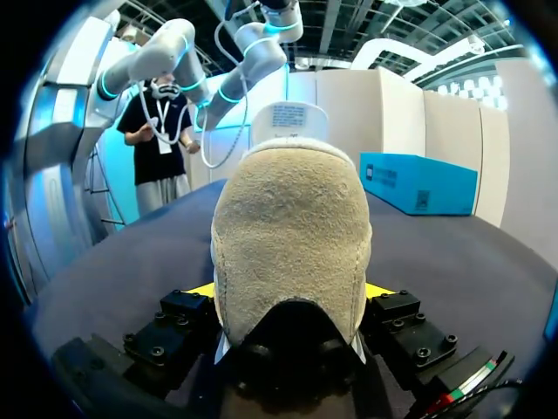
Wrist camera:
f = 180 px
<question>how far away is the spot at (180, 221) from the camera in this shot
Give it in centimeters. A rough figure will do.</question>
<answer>33 cm.</answer>
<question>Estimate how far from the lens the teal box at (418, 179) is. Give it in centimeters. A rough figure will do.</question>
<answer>34 cm.</answer>
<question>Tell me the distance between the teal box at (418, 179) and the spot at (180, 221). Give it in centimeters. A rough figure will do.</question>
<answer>53 cm.</answer>
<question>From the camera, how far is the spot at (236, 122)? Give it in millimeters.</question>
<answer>1617 mm.</answer>
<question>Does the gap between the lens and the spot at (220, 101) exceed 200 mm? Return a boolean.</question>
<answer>True</answer>
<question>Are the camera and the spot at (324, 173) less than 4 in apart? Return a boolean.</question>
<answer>True</answer>
